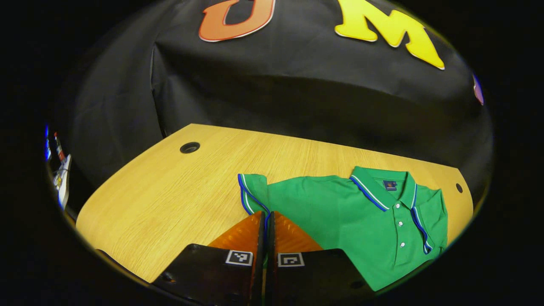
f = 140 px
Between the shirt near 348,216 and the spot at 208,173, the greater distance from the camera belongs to the spot at 208,173.
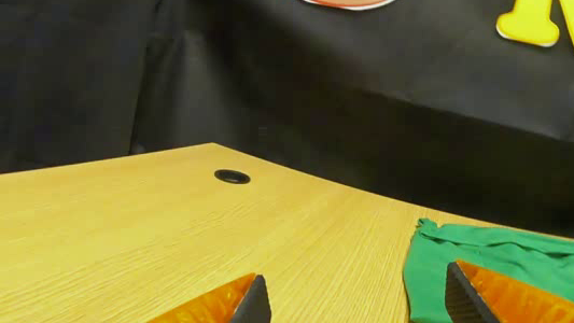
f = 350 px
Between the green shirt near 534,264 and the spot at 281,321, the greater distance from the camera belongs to the green shirt near 534,264.
